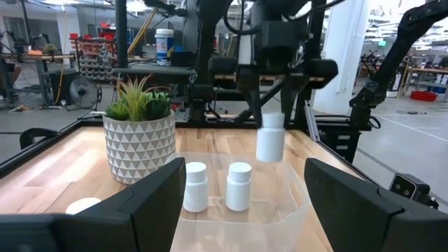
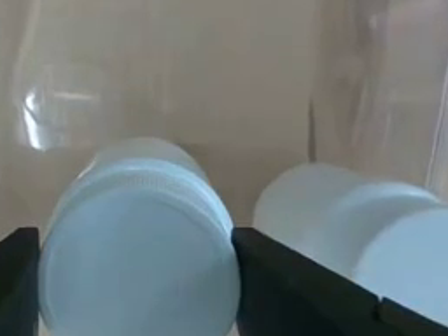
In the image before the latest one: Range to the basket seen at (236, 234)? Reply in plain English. 26.0 centimetres.
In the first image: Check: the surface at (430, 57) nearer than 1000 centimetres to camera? Yes.
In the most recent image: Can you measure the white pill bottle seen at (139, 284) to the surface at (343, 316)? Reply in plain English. roughly 4.1 centimetres
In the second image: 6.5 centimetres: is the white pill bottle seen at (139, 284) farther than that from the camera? Yes.
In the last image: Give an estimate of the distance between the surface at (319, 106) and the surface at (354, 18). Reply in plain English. approx 3.0 centimetres
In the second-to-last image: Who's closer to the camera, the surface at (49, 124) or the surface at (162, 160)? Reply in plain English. It's the surface at (162, 160).
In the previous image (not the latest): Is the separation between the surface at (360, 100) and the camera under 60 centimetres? No.
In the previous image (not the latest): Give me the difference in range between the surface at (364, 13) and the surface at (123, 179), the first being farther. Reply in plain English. Roughly 272.2 centimetres farther from the camera.
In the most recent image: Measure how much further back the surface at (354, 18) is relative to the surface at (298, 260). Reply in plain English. About 10.1 centimetres.
